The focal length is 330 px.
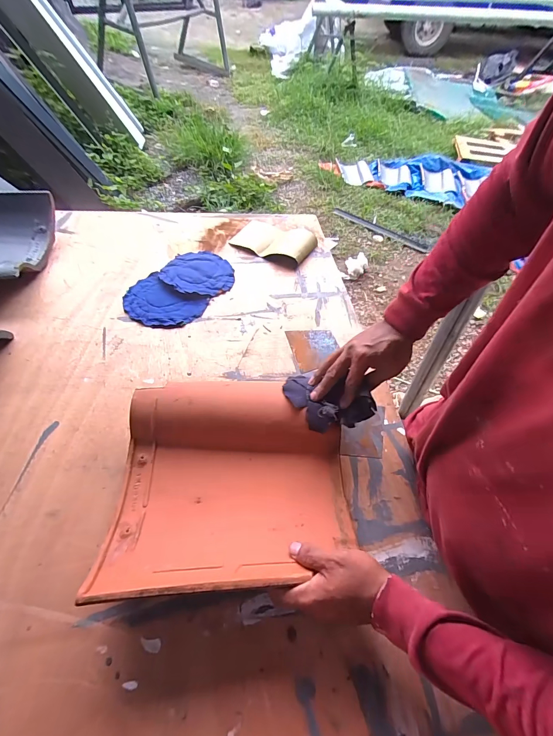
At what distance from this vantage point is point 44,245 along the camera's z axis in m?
0.74

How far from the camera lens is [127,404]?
1.828 ft

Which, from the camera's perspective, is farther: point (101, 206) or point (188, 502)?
point (101, 206)

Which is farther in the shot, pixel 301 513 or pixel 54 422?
pixel 54 422

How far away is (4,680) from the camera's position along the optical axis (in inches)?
13.83

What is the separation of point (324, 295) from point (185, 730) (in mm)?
722

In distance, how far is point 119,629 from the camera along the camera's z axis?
1.258 ft

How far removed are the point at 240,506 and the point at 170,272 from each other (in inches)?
21.30

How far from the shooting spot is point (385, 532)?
1.522 feet

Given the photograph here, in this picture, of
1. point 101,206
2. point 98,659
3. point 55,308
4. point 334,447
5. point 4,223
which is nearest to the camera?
point 98,659

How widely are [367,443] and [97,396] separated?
0.47 m

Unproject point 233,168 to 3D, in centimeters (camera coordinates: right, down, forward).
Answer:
(-32.7, -151.5, 247.6)

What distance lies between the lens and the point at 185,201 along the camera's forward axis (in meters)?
2.37

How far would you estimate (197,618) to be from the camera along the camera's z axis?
39.4cm

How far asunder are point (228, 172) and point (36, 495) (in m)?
2.57

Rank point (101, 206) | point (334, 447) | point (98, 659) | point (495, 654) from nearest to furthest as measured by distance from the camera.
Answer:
point (495, 654), point (98, 659), point (334, 447), point (101, 206)

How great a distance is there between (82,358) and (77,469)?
213mm

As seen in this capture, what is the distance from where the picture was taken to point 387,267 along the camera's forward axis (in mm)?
2074

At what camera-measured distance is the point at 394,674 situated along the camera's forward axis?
1.237 feet

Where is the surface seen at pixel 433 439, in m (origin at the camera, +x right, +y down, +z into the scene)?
(0.177, 0.080, 0.368)

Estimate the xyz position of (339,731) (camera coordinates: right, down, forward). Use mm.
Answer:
(66, 384, 344)

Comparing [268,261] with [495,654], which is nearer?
[495,654]

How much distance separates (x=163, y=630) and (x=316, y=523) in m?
0.22
